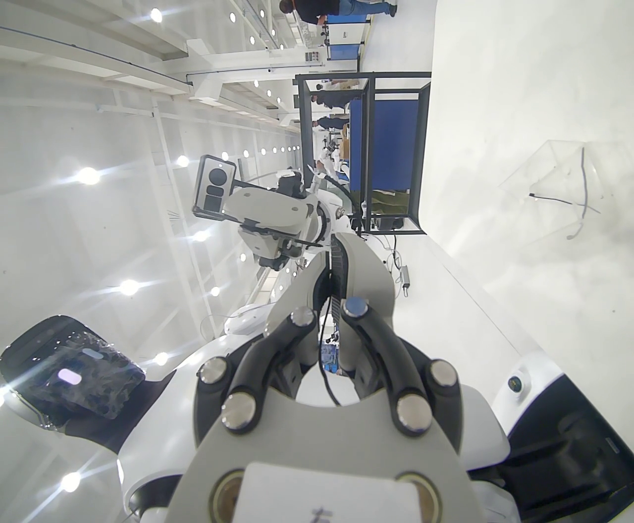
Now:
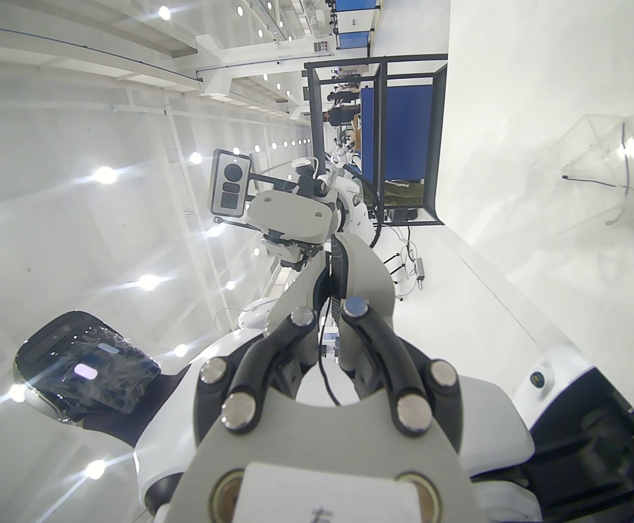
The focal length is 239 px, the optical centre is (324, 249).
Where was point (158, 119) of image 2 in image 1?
[145, 120]
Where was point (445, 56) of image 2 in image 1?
[429, 74]
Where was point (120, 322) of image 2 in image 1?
[100, 328]
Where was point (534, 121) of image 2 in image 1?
[507, 142]
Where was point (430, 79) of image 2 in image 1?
[415, 94]
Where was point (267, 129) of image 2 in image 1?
[257, 135]
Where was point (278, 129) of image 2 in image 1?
[267, 135]
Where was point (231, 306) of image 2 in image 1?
[215, 313]
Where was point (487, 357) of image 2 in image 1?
[468, 363]
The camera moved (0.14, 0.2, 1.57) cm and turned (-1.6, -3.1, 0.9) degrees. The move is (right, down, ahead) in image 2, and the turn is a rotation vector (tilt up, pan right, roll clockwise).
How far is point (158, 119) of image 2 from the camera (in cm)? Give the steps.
Same point in image 1: (145, 120)
Lens distortion: too large to triangulate
Depth by eye: about 390.6 cm
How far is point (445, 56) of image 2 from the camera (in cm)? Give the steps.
Same point in image 1: (429, 74)
Lens distortion: too large to triangulate
Depth by eye: about 101.2 cm
